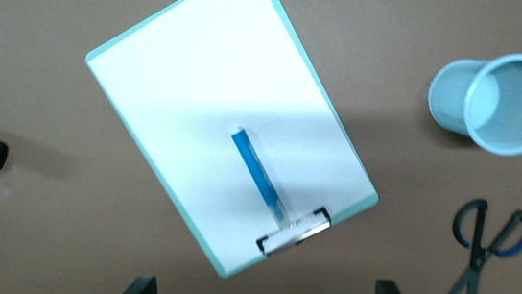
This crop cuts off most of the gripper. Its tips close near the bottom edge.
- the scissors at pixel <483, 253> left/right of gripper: right
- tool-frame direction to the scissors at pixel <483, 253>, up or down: down
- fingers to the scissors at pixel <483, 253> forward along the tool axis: 0.287 m
